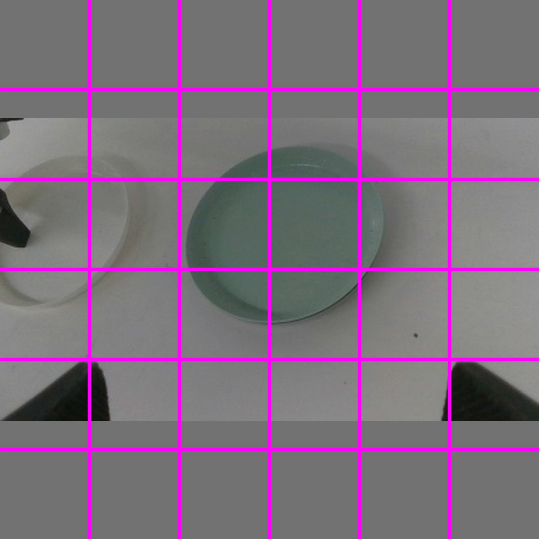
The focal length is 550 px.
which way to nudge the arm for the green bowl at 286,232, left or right right
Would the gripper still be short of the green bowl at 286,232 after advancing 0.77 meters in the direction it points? no
